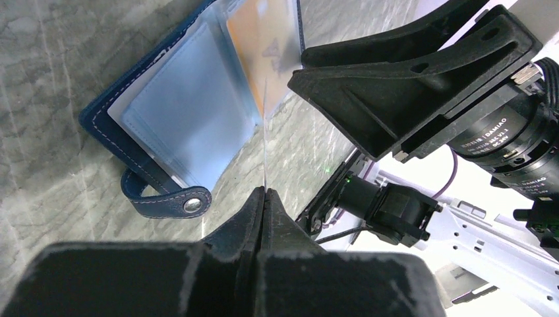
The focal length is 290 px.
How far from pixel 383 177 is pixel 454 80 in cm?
66.8

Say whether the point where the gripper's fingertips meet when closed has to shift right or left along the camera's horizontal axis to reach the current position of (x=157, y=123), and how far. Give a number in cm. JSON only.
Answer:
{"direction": "left", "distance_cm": 5.1}

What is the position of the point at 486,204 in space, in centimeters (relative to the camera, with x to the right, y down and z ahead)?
(53.3, 11.3, 72.2)

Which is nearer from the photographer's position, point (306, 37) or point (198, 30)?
point (198, 30)

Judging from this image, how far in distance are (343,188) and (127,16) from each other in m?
0.405

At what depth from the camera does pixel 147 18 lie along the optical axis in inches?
4.99

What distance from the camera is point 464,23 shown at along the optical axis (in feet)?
0.593

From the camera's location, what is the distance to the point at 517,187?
20.5cm

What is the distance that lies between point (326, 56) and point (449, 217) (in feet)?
1.084

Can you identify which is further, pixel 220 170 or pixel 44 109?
pixel 220 170

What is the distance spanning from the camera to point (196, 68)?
142 mm

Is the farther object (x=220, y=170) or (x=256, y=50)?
(x=220, y=170)

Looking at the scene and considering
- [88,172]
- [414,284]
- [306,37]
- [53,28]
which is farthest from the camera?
[306,37]

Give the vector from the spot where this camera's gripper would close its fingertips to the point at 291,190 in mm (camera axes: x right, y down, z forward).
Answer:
(22, 19, 197)

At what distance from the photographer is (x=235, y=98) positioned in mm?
178

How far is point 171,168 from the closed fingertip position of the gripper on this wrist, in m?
0.053

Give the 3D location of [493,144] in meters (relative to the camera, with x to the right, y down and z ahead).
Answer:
(0.138, -0.010, 0.181)

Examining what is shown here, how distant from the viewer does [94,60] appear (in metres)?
0.116

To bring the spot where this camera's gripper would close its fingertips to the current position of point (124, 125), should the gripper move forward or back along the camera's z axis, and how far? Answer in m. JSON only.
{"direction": "back", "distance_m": 0.029}

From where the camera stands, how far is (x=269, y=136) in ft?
0.834

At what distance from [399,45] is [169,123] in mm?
162

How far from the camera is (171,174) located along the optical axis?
0.158 meters

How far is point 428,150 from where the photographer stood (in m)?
0.187

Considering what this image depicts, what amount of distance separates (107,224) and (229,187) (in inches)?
3.82

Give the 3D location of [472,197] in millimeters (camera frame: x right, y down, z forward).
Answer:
(503, 96, 733)

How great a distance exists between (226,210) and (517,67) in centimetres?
21.4

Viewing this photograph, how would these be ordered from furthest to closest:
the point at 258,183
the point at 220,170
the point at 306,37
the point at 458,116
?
the point at 258,183 → the point at 306,37 → the point at 220,170 → the point at 458,116
